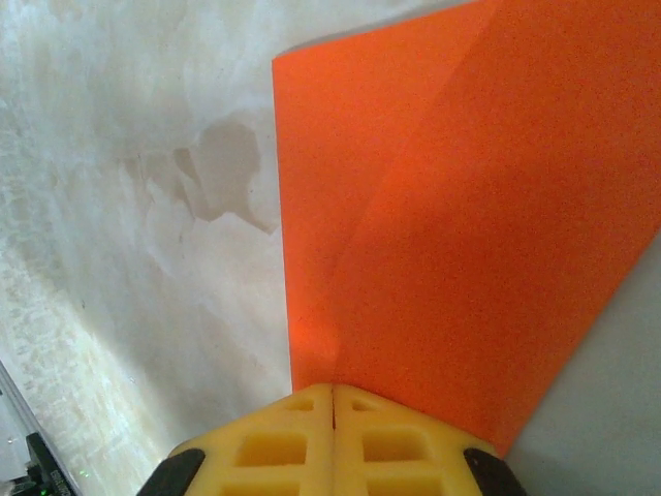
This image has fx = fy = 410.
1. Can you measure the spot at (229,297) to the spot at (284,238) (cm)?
Estimated: 3.4 centimetres.
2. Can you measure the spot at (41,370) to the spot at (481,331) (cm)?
Estimated: 38.5 centimetres.
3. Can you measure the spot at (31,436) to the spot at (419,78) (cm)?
Estimated: 53.0 centimetres.
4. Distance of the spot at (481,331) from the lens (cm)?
Its depth is about 6.6 centimetres.
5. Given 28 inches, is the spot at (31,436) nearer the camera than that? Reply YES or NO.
YES
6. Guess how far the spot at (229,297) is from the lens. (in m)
It's 0.116 metres away.
